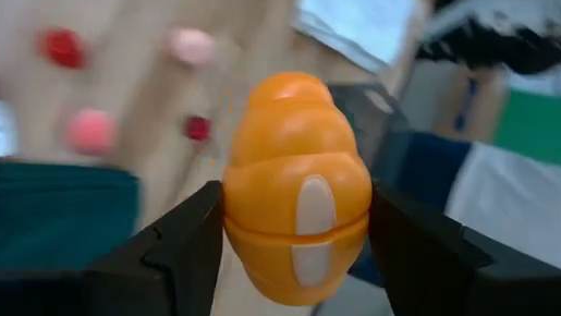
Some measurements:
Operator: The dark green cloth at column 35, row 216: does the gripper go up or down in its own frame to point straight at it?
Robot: down
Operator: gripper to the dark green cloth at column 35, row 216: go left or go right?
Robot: left
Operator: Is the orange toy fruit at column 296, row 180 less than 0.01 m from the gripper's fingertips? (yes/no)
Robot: No.
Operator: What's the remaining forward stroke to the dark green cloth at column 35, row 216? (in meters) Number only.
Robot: 0.106
